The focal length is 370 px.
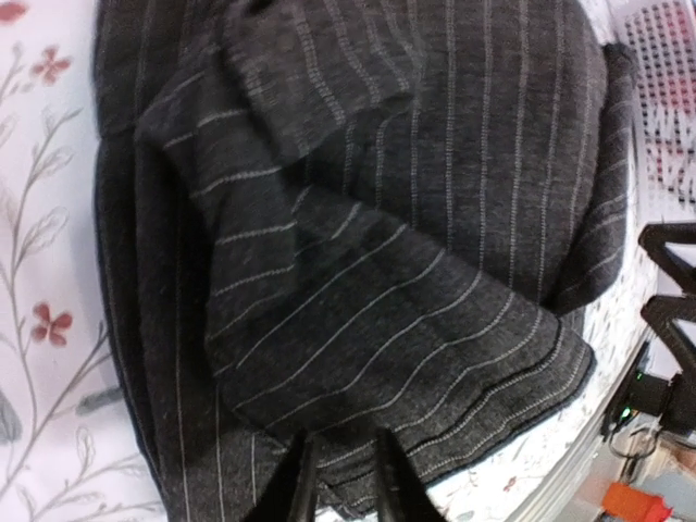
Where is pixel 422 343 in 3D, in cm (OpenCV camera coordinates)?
(2.1, 2.3, 9.5)

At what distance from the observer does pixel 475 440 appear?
100mm

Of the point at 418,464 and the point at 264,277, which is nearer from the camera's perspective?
the point at 264,277

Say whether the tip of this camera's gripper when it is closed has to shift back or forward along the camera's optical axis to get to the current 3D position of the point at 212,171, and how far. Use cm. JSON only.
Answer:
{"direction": "back", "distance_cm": 3.3}

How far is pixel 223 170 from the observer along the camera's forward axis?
0.061 metres

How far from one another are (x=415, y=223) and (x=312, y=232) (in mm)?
42

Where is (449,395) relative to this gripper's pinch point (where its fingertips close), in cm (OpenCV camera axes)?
(2.9, -1.2, 0.4)

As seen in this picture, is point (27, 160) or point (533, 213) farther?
point (533, 213)

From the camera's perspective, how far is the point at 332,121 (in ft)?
0.244

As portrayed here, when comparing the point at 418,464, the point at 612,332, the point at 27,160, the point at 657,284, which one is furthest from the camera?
the point at 657,284

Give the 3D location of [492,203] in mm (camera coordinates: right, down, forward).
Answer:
(48, -17, 114)

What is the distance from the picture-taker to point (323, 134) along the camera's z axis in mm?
75

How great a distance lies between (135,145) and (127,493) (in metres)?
0.115

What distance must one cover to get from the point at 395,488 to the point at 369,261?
5.3 centimetres

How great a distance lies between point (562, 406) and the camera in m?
0.096

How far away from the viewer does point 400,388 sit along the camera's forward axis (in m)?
0.095

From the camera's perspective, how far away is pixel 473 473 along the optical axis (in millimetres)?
207

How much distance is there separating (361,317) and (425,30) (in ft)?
0.277

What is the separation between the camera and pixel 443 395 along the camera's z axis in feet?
0.318

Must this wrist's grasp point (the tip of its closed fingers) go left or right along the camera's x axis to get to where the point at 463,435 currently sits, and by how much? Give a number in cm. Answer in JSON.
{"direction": "right", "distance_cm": 3.6}

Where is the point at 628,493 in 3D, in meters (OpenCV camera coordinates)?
(0.660, 0.552, 0.563)

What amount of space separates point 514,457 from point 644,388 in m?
0.339

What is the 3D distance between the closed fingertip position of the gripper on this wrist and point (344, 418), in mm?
8

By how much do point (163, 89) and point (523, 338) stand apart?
0.353 ft

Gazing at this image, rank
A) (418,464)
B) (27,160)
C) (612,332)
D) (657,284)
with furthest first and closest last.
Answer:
(657,284)
(612,332)
(418,464)
(27,160)

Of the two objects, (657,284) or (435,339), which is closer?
(435,339)

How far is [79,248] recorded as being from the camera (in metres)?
0.087
